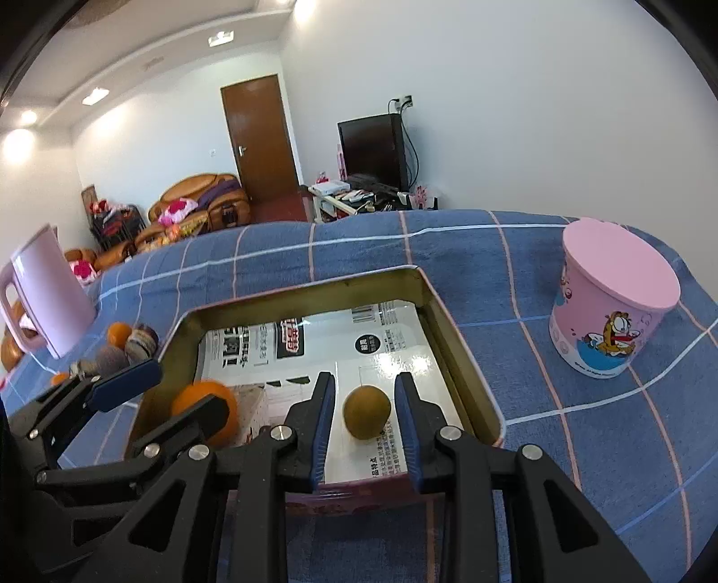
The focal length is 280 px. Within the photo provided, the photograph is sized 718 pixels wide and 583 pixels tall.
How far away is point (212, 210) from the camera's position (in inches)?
107.46

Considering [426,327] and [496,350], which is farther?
[426,327]

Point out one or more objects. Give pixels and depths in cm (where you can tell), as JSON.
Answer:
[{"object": "pink lidded cup", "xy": [613, 310]}, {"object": "pink kettle", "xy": [50, 296]}, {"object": "small olive-brown fruit", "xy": [367, 414], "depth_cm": 13.6}]

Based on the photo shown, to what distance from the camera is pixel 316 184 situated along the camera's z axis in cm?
211.8

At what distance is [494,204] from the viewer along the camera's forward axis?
1022 mm

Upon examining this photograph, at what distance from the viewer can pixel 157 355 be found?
0.232 m

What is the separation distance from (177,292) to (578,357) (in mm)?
408

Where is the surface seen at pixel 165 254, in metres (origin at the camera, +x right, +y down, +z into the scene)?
(-0.273, -0.076, 0.307)

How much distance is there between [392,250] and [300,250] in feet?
0.290

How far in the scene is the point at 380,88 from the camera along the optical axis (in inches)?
52.70

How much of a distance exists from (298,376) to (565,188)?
98.8cm

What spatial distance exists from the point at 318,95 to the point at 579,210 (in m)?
2.703

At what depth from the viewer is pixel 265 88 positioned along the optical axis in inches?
116.85

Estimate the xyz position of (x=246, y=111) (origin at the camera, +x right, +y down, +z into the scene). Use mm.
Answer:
(-1713, -2929, 3055)

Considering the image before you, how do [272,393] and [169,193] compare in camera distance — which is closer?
[272,393]

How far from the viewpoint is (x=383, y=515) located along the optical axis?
0.367ft

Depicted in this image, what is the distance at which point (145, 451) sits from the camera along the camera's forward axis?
68 mm

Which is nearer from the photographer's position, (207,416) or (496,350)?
(207,416)
